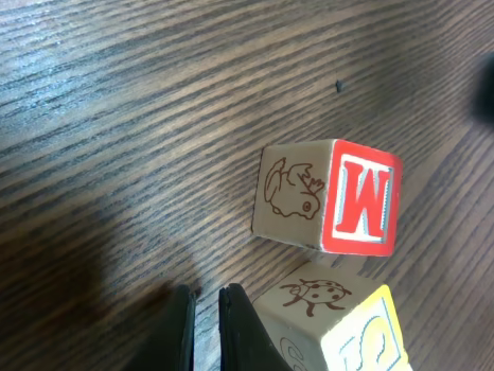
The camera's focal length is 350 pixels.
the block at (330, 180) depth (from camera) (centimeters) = 9
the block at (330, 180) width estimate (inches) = 1
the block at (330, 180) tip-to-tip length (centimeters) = 4
